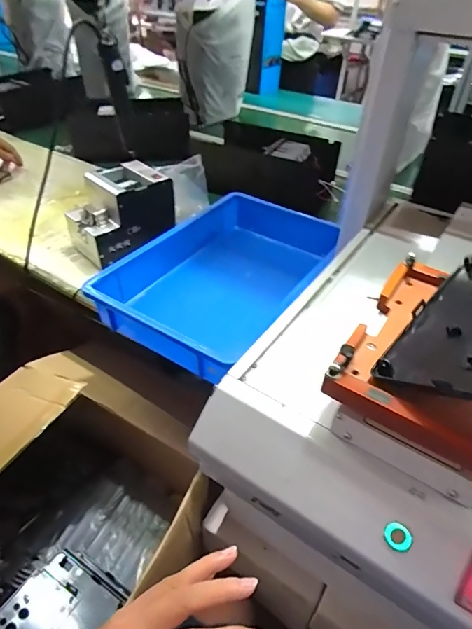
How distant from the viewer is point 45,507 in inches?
24.41

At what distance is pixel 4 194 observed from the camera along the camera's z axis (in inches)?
43.53

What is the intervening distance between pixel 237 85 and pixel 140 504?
1445 mm

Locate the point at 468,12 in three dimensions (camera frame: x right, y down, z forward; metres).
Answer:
(0.261, -0.339, 0.462)

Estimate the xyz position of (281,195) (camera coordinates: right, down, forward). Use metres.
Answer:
(0.120, -0.317, 1.095)

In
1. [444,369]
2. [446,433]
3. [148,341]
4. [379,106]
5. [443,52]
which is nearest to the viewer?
[446,433]

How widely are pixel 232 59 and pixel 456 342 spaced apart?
56.85 inches

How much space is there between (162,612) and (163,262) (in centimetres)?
59.1

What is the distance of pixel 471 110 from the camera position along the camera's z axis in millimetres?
1287

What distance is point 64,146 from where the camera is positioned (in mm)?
1261

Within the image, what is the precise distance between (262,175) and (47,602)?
0.961m

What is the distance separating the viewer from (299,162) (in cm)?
105.7

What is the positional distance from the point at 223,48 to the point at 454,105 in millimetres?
784

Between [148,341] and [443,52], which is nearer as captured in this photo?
[148,341]

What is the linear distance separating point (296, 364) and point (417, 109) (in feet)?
3.151

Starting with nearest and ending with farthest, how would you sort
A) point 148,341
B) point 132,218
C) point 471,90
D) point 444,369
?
point 444,369
point 148,341
point 132,218
point 471,90

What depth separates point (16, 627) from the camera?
48.0 cm

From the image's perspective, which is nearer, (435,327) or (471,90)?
(435,327)

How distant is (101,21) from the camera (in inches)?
62.91

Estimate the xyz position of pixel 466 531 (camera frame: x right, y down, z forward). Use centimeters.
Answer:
(18.0, 16.9, 32.1)

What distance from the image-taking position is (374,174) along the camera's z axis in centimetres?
59.9

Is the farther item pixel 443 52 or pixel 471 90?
pixel 471 90

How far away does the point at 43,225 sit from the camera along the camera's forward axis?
92.9 centimetres
